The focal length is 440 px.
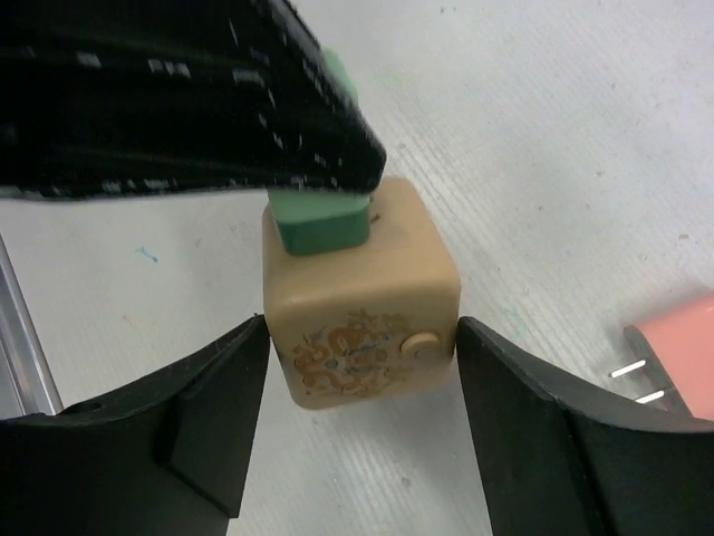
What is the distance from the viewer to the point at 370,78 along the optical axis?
232mm

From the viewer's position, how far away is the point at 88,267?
250 mm

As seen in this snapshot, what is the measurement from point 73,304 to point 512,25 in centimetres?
28.2

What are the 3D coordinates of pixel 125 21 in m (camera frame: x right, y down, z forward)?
(-0.040, -0.043, 0.073)

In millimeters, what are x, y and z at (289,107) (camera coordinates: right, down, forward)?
(-16, -35, 91)

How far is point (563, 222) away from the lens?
0.199m

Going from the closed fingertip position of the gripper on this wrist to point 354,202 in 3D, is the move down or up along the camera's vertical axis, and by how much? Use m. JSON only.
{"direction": "up", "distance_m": 0.036}

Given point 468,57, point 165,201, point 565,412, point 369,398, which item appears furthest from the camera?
point 165,201

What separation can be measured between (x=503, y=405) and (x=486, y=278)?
0.109 meters

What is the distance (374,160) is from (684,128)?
0.170m

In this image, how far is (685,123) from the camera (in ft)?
0.638

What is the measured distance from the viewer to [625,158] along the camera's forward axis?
198mm

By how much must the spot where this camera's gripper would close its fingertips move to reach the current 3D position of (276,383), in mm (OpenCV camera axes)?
(-43, 35, 65)

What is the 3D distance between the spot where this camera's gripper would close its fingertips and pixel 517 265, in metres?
0.089

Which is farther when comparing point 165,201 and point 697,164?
point 165,201

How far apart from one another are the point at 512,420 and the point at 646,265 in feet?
0.446

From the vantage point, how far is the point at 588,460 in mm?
61

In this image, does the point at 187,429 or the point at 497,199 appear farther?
the point at 497,199

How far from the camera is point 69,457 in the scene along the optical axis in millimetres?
51

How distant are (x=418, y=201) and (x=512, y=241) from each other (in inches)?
3.04

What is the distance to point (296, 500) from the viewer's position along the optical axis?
0.666 feet

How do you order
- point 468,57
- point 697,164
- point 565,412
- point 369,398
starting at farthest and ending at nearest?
point 468,57, point 697,164, point 369,398, point 565,412

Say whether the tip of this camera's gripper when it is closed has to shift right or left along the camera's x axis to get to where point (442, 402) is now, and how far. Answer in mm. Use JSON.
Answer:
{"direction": "right", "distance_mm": 36}

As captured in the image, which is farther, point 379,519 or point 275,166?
point 379,519

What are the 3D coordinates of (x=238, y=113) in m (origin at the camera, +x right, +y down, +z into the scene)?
(-0.026, -0.033, 0.088)

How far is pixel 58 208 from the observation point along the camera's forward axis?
0.859 ft

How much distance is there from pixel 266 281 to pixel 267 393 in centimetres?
10.7
